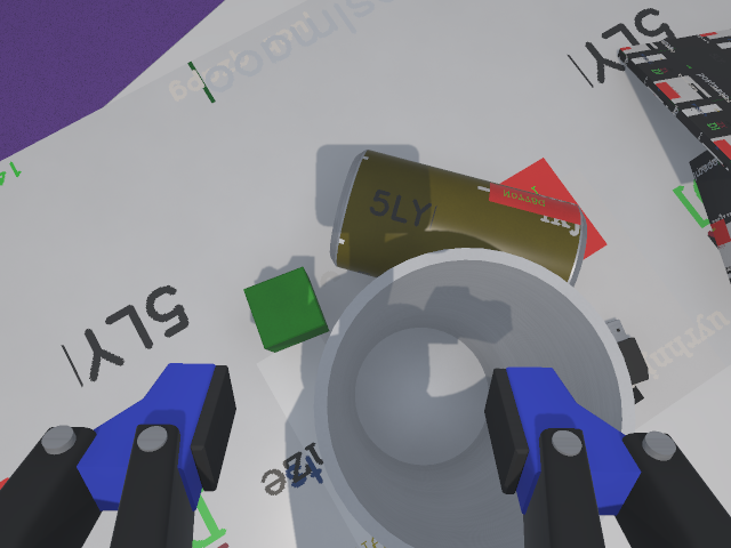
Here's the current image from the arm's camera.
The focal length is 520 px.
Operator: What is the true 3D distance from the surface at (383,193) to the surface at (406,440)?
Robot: about 0.136 metres
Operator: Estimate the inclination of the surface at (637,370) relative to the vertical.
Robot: about 87°
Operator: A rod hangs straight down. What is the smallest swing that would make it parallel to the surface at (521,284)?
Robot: about 0°
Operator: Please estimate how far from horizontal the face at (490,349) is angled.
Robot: about 86°
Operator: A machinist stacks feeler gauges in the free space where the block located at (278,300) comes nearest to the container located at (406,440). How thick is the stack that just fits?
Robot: about 0.020 metres
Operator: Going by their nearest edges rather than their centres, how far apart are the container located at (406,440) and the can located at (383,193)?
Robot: about 0.009 metres
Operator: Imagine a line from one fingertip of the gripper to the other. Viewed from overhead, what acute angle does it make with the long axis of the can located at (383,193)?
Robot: about 15°
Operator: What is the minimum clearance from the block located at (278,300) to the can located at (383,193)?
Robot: about 0.016 metres
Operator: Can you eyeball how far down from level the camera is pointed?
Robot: about 78°
